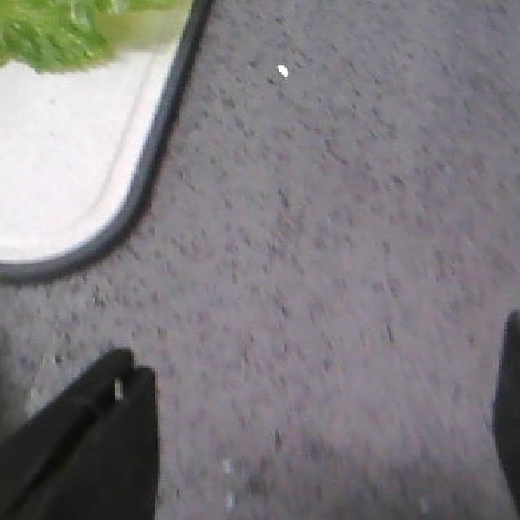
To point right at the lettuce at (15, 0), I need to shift 14.3 centimeters left and 3.6 centimeters up.
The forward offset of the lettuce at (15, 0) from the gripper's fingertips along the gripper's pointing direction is 25.9 centimeters.
